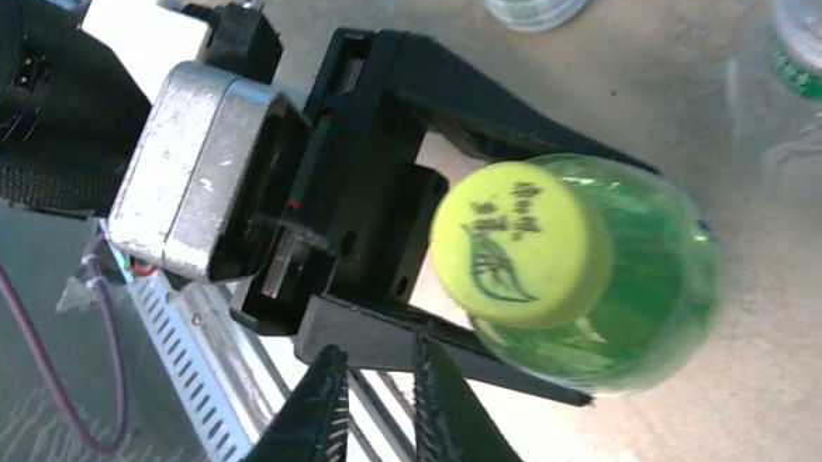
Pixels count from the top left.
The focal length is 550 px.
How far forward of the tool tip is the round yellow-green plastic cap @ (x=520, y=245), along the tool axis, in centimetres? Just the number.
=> 1.1
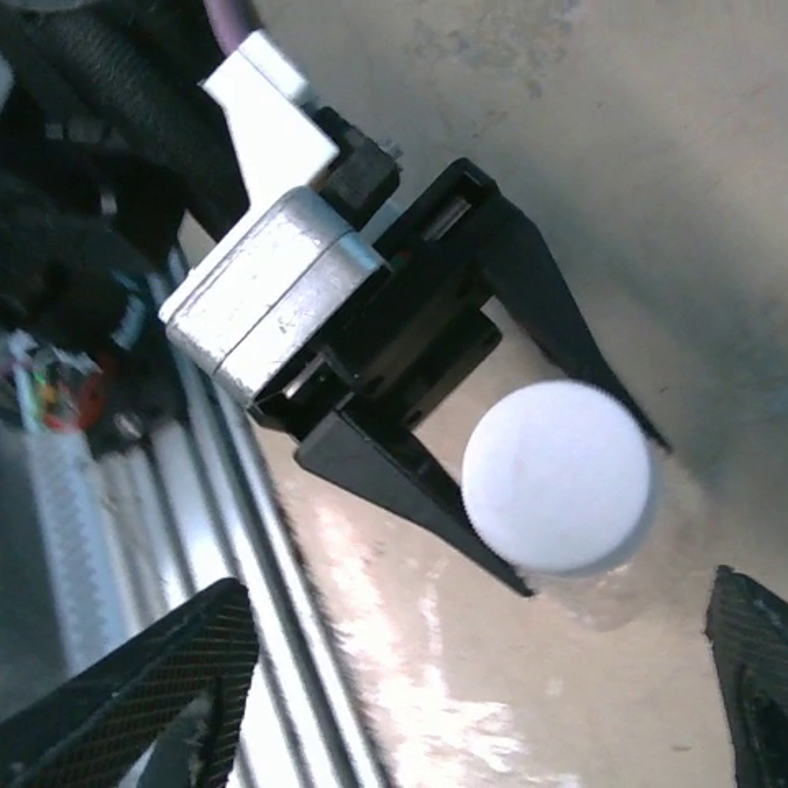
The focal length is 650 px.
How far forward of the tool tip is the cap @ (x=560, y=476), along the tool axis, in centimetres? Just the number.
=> 3.6
